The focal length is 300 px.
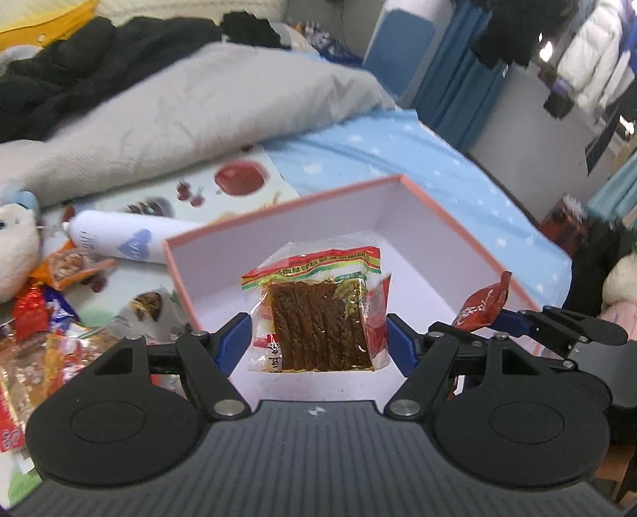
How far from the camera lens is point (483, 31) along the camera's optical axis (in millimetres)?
926

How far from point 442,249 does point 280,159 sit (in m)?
0.333

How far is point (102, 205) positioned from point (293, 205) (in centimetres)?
31.6

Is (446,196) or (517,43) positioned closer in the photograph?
(446,196)

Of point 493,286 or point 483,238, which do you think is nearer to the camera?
point 493,286

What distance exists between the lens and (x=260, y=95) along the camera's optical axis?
517mm

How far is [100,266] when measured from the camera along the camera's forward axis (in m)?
0.293

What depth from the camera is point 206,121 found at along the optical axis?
45.0 cm

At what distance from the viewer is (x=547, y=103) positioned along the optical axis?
43.55 inches

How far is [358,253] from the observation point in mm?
157

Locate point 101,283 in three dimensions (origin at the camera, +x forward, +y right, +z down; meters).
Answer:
(0.304, -0.275, 0.044)

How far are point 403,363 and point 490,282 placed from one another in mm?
304

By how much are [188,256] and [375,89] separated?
710 millimetres

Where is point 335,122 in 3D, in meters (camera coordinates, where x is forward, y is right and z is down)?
(0.689, 0.041, -0.311)

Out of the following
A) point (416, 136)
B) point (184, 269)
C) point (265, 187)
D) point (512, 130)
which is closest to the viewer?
point (184, 269)

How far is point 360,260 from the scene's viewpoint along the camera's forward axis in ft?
0.509

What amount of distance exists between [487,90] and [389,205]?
2.003 meters

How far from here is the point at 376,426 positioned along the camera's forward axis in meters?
0.053

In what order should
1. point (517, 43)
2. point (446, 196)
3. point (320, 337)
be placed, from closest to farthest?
point (320, 337) → point (446, 196) → point (517, 43)

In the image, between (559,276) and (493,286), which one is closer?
(493,286)

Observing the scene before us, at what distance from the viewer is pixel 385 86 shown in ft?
5.027

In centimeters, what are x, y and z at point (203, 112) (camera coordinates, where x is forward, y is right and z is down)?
(46.2, -20.4, -24.3)

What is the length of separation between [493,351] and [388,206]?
380mm
